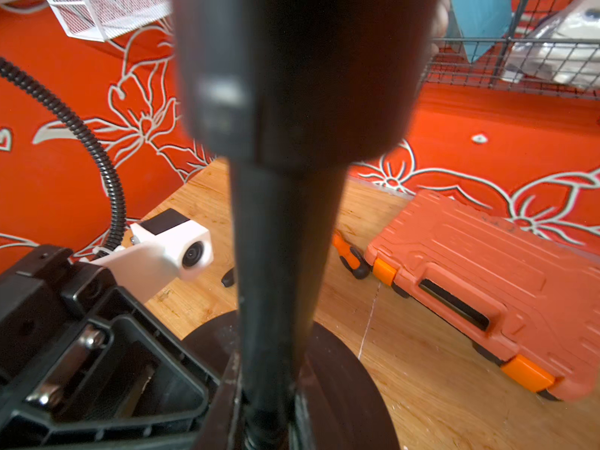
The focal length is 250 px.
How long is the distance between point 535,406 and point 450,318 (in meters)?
0.118

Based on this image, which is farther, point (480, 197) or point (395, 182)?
point (395, 182)

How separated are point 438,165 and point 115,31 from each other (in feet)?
2.019

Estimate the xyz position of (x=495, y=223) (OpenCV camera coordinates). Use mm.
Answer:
(313, -3, 452)

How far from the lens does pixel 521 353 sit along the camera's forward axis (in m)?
0.336

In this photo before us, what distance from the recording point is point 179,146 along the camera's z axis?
2.227ft

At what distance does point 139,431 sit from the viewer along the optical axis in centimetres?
9.1

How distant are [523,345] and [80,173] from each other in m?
0.796

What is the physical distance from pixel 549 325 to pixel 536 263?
0.089m

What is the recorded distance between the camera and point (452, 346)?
1.285ft

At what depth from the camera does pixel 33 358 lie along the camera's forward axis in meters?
0.087

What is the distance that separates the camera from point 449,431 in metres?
0.331

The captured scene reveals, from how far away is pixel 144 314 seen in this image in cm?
11.1

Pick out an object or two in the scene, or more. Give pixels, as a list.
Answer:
- pole [279,252]

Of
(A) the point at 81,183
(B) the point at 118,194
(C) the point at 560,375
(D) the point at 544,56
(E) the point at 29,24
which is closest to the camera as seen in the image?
(B) the point at 118,194

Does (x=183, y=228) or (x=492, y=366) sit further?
(x=492, y=366)

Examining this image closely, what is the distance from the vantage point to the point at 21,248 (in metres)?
0.447

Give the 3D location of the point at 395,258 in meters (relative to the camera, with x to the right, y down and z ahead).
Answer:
(0.147, 0.048, 0.421)
